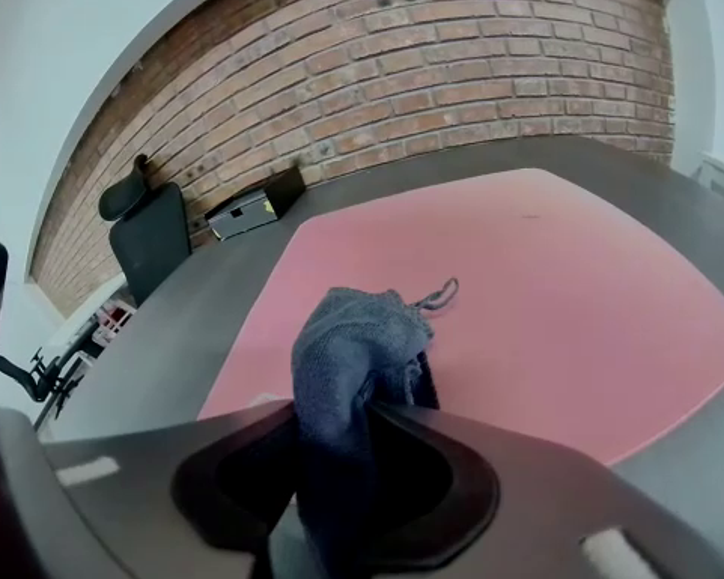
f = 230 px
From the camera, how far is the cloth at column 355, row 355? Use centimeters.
Around 10.2 cm
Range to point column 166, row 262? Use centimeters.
Around 65.5 cm
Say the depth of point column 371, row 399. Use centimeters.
Around 10.1 cm
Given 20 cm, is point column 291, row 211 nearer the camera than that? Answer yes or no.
No
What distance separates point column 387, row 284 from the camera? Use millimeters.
Around 206 mm
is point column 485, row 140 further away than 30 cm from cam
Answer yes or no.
Yes
